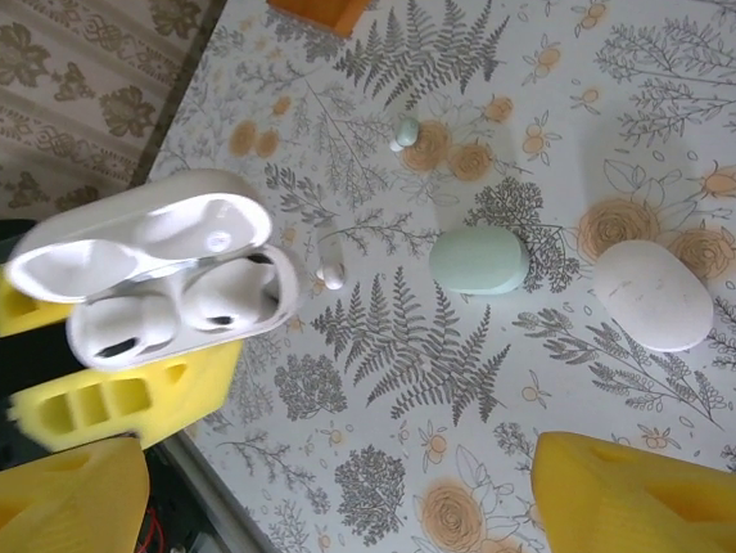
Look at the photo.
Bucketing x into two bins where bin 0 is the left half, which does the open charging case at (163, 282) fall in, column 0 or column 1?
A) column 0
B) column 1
A) column 0
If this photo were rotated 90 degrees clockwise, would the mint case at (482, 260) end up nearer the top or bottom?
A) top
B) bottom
B) bottom
